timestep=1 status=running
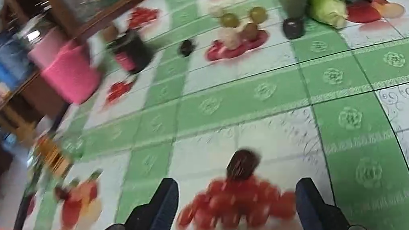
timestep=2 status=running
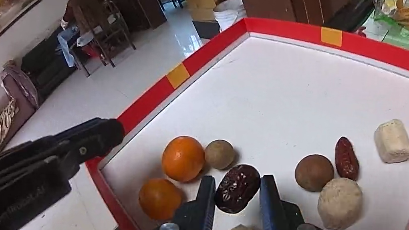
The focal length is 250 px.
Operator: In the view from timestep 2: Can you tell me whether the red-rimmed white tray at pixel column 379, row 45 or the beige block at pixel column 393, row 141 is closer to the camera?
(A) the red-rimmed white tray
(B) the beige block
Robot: (B) the beige block
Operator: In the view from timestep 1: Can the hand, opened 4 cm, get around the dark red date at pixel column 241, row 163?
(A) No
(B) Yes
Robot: (B) Yes
